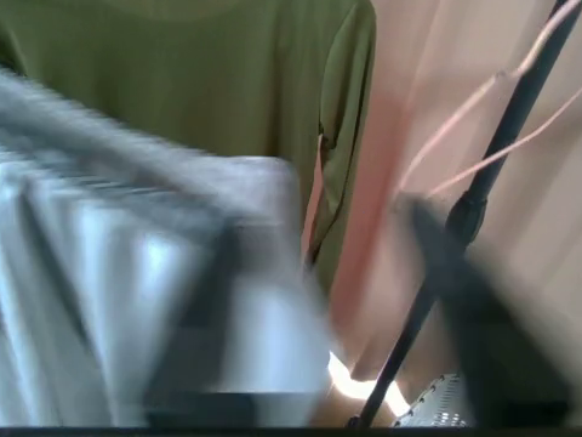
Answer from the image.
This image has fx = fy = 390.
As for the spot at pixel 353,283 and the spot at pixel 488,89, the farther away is the spot at pixel 353,283.
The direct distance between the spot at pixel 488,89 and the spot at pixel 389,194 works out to 21.5 centimeters.
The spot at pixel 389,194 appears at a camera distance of 64.6 centimeters.
